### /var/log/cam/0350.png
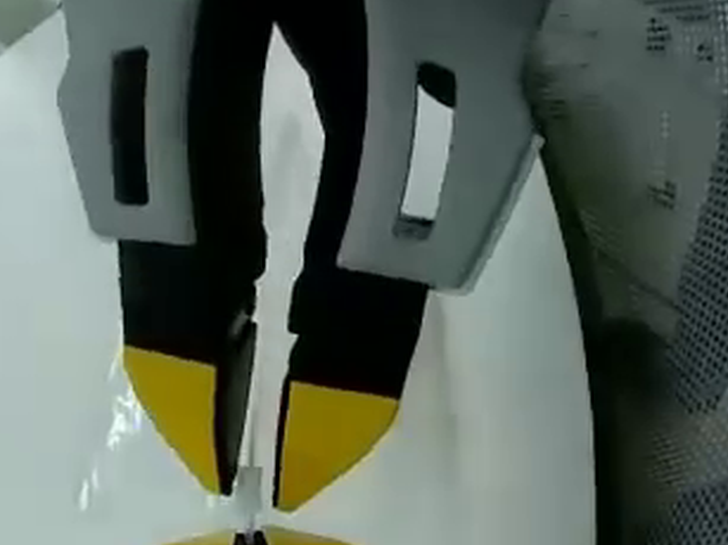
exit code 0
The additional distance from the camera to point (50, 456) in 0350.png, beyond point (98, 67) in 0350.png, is 191 millimetres.
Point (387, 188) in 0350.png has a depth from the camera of 84 millimetres.
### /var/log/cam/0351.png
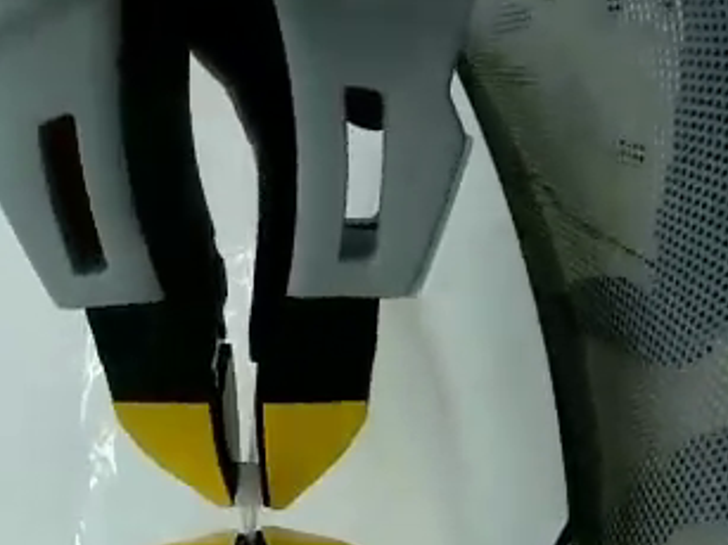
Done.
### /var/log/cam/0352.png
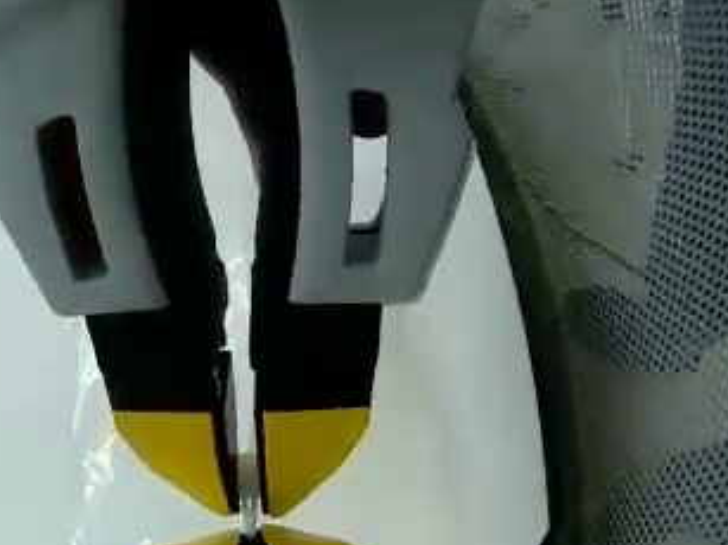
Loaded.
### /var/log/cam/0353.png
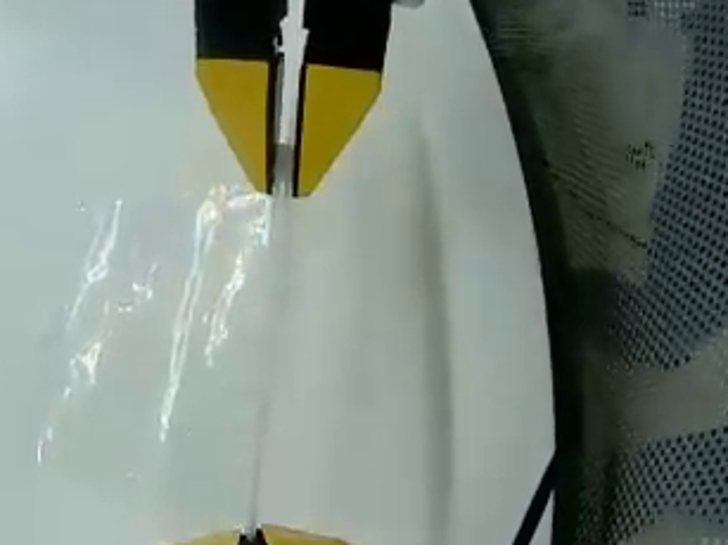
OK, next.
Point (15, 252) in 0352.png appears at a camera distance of 356 millimetres.
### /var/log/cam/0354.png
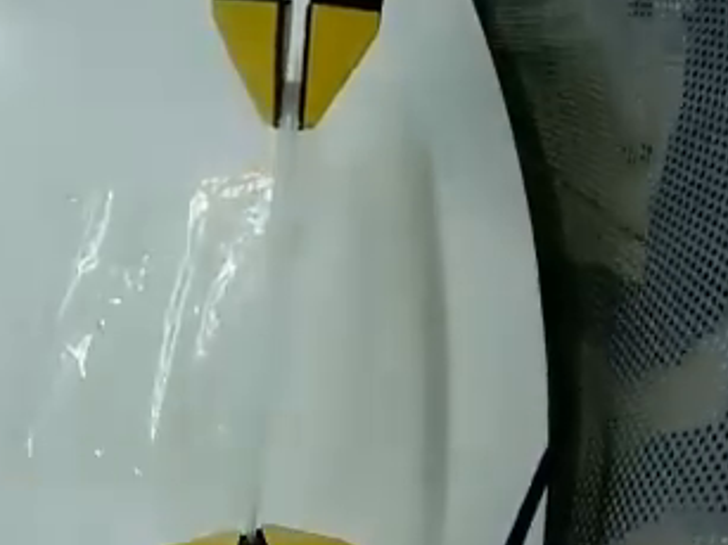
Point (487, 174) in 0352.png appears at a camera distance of 239 millimetres.
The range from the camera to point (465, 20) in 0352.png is 61 millimetres.
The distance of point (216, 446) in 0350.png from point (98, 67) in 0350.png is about 89 millimetres.
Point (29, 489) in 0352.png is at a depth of 251 millimetres.
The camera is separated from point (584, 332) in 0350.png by 203 millimetres.
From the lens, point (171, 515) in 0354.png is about 204 millimetres away.
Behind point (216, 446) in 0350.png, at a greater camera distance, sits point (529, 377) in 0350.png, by 89 millimetres.
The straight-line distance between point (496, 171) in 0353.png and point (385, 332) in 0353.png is 93 millimetres.
